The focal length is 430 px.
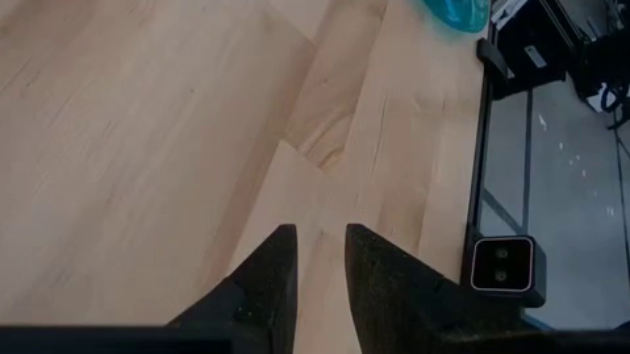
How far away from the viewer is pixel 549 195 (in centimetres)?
267.1

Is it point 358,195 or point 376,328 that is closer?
point 376,328

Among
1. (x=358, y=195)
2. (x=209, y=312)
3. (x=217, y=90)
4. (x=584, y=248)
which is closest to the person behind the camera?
(x=209, y=312)

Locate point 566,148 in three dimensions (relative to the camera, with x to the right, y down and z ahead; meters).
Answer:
(1.737, -0.202, 3.055)

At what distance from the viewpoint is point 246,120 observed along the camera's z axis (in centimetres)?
23.6

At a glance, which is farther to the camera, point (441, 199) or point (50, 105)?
point (441, 199)

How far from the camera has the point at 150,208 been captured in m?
0.189

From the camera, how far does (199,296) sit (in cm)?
19.6

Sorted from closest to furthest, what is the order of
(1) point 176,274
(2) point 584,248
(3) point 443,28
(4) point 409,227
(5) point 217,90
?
(1) point 176,274 < (5) point 217,90 < (4) point 409,227 < (3) point 443,28 < (2) point 584,248

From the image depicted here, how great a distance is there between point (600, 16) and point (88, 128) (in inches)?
210.28

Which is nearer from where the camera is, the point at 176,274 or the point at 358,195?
the point at 176,274

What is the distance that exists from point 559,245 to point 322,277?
278.7 centimetres

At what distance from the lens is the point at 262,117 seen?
24.4 cm

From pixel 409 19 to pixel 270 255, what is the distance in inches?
13.82

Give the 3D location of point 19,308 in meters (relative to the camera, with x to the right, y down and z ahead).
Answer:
(-0.108, 0.048, 0.148)

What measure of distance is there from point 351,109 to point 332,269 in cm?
11.3

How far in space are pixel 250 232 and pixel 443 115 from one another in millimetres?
236

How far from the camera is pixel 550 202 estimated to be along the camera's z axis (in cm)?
266.1

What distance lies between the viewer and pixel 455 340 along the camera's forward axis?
5.5 centimetres

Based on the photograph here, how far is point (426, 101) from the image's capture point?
1.221 ft

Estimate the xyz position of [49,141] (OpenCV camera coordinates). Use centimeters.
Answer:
(-10.8, -1.4, 16.5)

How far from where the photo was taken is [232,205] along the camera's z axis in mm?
219

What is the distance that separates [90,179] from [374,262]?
14.1 centimetres
